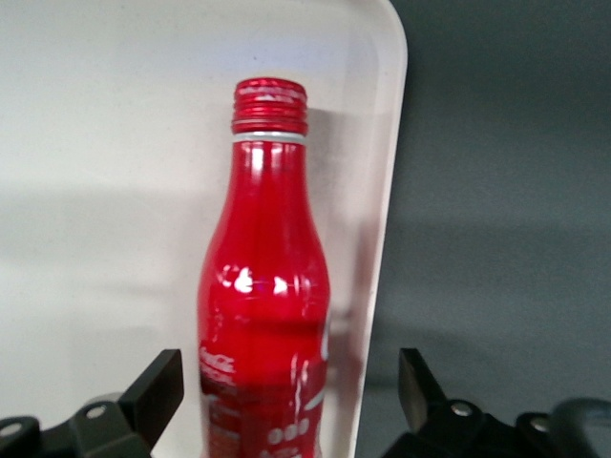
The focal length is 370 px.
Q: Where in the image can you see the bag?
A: Not in this picture
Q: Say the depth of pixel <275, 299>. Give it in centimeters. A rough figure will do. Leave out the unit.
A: 12
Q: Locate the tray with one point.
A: <96, 143>
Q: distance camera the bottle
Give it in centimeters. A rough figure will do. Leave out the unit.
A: 12
